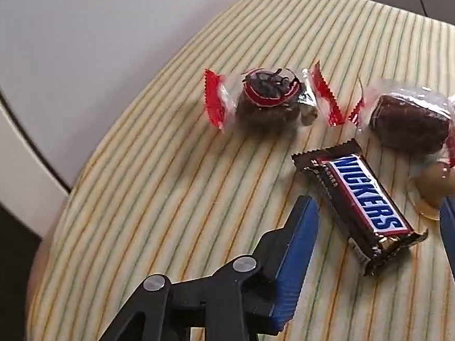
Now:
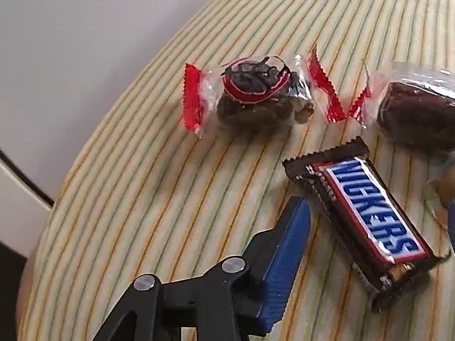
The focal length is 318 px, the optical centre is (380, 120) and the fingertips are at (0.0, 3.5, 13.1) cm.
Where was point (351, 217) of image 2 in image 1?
[349, 200]
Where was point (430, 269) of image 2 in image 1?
[412, 244]
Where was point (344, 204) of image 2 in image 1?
[344, 189]
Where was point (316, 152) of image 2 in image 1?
[318, 150]
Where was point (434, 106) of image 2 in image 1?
[416, 116]
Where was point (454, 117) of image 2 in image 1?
[432, 126]
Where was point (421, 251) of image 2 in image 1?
[404, 228]
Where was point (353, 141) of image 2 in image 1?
[349, 141]
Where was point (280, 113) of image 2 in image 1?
[289, 116]
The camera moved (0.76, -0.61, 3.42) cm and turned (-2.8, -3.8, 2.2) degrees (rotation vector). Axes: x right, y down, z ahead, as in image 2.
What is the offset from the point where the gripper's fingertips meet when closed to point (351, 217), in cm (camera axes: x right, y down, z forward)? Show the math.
Match in image 1: (349, 200)
Lens distortion: small
Without the rotation = (349, 200) rotated by (2.8, 3.8, -2.2) degrees = (373, 184)
Disparity in y = 184 - 217 = -33 px
Pixels from centre = 184 - 120 = 64 px
Depth = (focal length * move down - pixels from centre * move ahead) / disparity = (318 * (-0.61) - 64 * 3.42) / (-33) = (-193.98 - 218.88) / (-33) = -412.86 / (-33) = 12.5 cm
Right of the camera: about -1.2 cm
Down from the camera: about 4.0 cm
From the fingertips = (right, down, depth) - fingertips = (-1.2, 4.0, 12.5) - (0.0, 3.5, 13.1) = (-1.2, 0.5, -0.6) cm
Is that point where the fingertips would close? yes
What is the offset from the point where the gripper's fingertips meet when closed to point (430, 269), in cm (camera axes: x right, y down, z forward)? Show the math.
Match in image 1: (412, 244)
Lens distortion: too large to triangulate
Depth: about 11.4 cm
Right of the camera: about 2.0 cm
Down from the camera: about 5.9 cm
From the fingertips = (right, down, depth) - fingertips = (2.0, 5.9, 11.4) - (0.0, 3.5, 13.1) = (2.0, 2.4, -1.7) cm
Is that point where the fingertips would close? no
